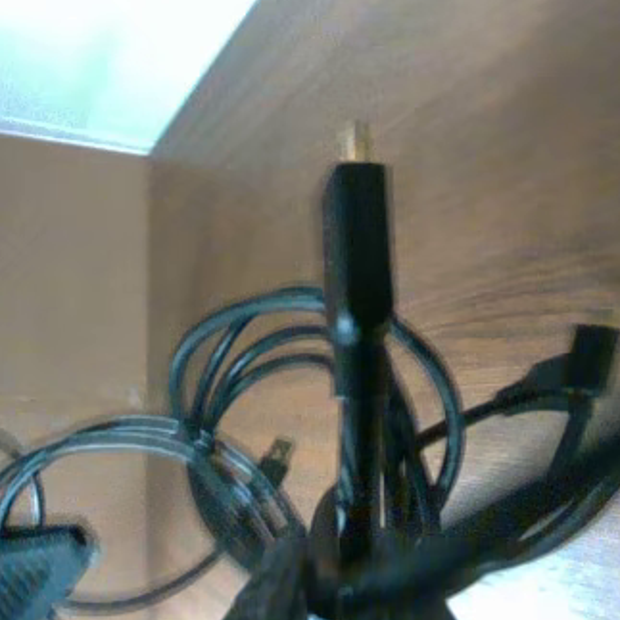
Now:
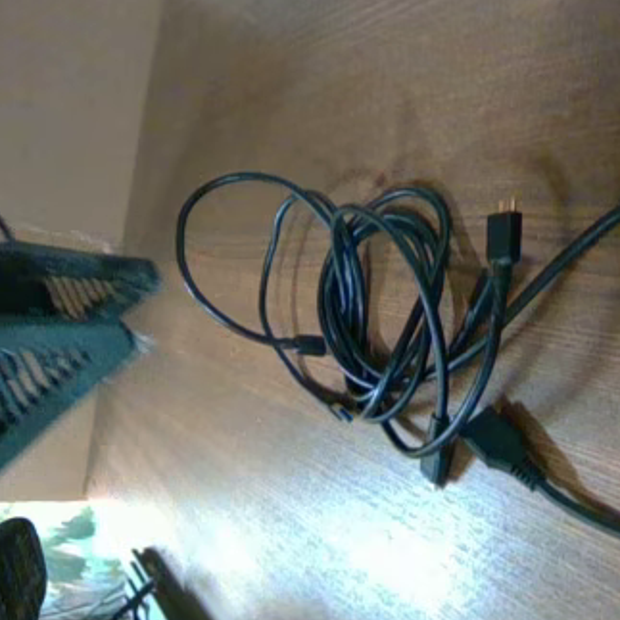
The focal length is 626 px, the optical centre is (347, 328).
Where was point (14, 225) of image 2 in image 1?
[44, 392]
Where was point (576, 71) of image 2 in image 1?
[527, 146]
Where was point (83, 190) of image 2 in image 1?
[103, 347]
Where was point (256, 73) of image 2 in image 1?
[246, 208]
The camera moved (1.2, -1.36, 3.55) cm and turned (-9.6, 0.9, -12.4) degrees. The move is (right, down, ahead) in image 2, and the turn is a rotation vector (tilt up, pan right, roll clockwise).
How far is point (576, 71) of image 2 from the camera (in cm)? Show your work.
Match in image 1: (527, 146)
Lens distortion: small
Without the rotation = (527, 146) rotated by (9.6, -0.9, 12.4) degrees = (575, 73)
Parallax in y = 73 - 71 = 2 px, too small to triangulate
Depth by eye ≈ 28.4 cm
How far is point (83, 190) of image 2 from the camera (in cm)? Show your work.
Match in image 1: (103, 347)
Lens distortion: small
Without the rotation = (103, 347) rotated by (9.6, -0.9, 12.4) degrees = (101, 187)
Parallax in x = 101 - 83 = 18 px
Pixels from centre = 101 - 347 = -246 px
Depth = (focal length × move right - pixels from centre × move ahead) / parallax = (626 × 1.2 - (-246) × 3.55) / 18 = (751.2 - (-873.3)) / 18 = 1624.5 / 18 = 90.2 cm
